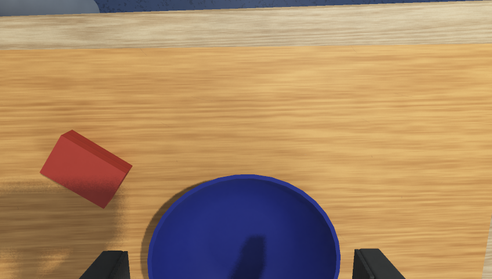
- Follow the gripper's pointing line: does it get within 0.04 m of the spot at pixel <118, 143>? (yes/no)
- No
- Would the gripper still be short of the block after advancing 0.08 m in the direction it points? (yes/no)
- Yes
- For the fingers to point straight at the block, how much horizontal and vertical travel is needed in m? Answer in a sentence.
- Before approaching the block, the arm must first move 0.113 m left and 0.006 m up.
- How far is the fingertip position from the bowl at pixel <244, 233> in m? Answer in a sentence.
- The separation between the fingertips and the bowl measures 0.145 m.
- Check whether the end effector's approach axis comes within 0.05 m of the spot at pixel <163, 206>. (yes/no)
- No
